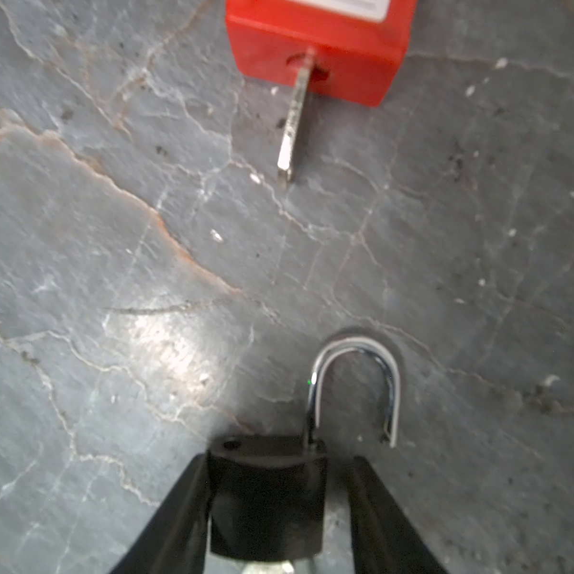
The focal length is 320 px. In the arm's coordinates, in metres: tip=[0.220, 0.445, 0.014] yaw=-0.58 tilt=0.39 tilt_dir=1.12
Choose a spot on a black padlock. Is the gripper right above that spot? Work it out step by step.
Black padlock: at (268, 501)
Spot straight below the gripper: (276, 470)
Error right in the image ≈ -0.002 m
Error up in the image ≈ 0.000 m
Image right, in the arm's axes = (cos(yaw), sin(yaw)) = (cos(-0.58), sin(-0.58)) = (0.836, -0.548)
Image up, in the arm's axes = (-sin(yaw), cos(yaw)) = (0.548, 0.836)
Move = error right × image right + error up × image up = -0.002 × (0.836, -0.548) + 0.000 × (0.548, 0.836) = (-0.002, 0.001) m
Target = tip + move = (0.220, 0.445) + (-0.002, 0.001) = (0.218, 0.446) m
Length of the move = √((-0.002)² + 0.001²) = 0.002 m
Lined up (within 0.02 m)? 0.002 < 0.02, so yes
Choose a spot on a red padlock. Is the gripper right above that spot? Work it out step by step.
Red padlock: at (318, 44)
Spot straight below the gripper: (276, 470)
Error right in the image ≈ 0.010 m
Error up in the image ≈ 0.099 m
Image right, in the arm's axes = (cos(yaw), sin(yaw)) = (cos(-0.58), sin(-0.58)) = (0.836, -0.548)
Image up, in the arm's axes = (-sin(yaw), cos(yaw)) = (0.548, 0.836)
Move = error right × image right + error up × image up = 0.010 × (0.836, -0.548) + 0.099 × (0.548, 0.836) = (0.063, 0.077) m
Target = tip + move = (0.220, 0.445) + (0.063, 0.077) = (0.283, 0.522) m
Length of the move = √(0.063² + 0.077²) = 0.099 m
Lined up (within 0.02 m)? 0.099 ≥ 0.02, so no
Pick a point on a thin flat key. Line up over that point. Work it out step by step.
Thin flat key: at (296, 118)
Spot straight below the gripper: (276, 470)
Error right in the image ≈ 0.005 m
Error up in the image ≈ 0.085 m
Image right, in the arm's axes = (cos(yaw), sin(yaw)) = (cos(-0.58), sin(-0.58)) = (0.836, -0.548)
Image up, in the arm's axes = (-sin(yaw), cos(yaw)) = (0.548, 0.836)
Move = error right × image right + error up × image up = 0.005 × (0.836, -0.548) + 0.085 × (0.548, 0.836) = (0.051, 0.068) m
Target = tip + move = (0.220, 0.445) + (0.051, 0.068) = (0.271, 0.513) m
Length of the move = √(0.051² + 0.068²) = 0.085 m
Already lined up (within 0.02 m)? 0.085 ≥ 0.02, so no
